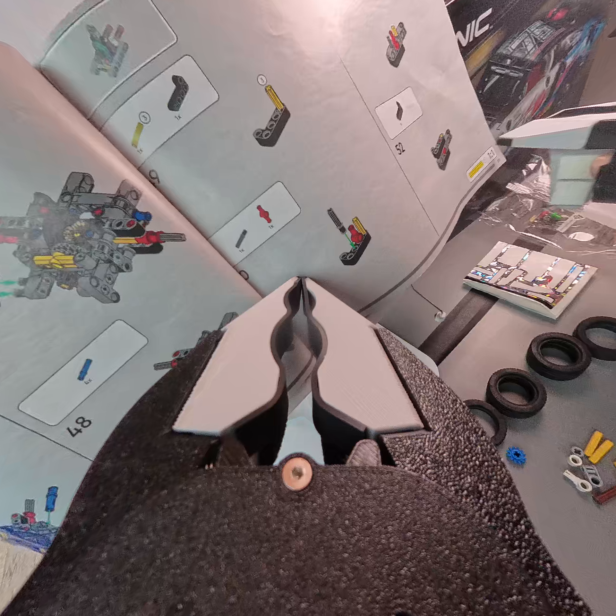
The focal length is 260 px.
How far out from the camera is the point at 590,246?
30.4cm

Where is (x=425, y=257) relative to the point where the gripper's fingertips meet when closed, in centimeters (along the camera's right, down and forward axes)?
(8.0, -2.0, 2.3)

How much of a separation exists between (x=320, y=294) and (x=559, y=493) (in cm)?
26.9

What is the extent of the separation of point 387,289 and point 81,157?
166 millimetres

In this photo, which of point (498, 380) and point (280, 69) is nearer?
point (280, 69)

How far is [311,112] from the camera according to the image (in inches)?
5.53

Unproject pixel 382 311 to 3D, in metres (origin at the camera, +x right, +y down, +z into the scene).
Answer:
(0.050, 0.002, 0.172)

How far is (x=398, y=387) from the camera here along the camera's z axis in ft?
0.24

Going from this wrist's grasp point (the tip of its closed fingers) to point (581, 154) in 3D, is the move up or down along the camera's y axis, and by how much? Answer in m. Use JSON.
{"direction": "up", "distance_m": 0.090}

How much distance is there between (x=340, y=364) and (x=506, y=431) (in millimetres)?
246

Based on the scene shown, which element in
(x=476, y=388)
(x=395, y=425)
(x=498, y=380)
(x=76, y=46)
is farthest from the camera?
(x=476, y=388)

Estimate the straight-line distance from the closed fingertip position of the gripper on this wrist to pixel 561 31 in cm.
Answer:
41.6

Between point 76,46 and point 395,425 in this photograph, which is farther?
point 76,46

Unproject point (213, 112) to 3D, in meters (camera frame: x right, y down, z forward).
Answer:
(-0.046, -0.094, 0.125)

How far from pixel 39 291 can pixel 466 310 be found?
38.2 cm

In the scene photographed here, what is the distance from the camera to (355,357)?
0.278 feet

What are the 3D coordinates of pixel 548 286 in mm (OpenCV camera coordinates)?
(275, -24, 295)

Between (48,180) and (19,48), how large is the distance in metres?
0.06

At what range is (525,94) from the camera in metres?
0.30

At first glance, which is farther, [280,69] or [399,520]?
[280,69]

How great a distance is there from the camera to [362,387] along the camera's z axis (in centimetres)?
7.5

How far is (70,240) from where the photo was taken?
0.354 ft

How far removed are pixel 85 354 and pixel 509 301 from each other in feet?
1.30

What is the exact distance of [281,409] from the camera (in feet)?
0.23

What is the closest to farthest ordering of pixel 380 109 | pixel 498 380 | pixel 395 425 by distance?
pixel 395 425, pixel 380 109, pixel 498 380

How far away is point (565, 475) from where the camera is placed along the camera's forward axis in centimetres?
21.1

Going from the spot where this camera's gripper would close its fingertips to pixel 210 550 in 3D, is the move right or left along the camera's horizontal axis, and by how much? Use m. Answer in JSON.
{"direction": "left", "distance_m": 0.016}
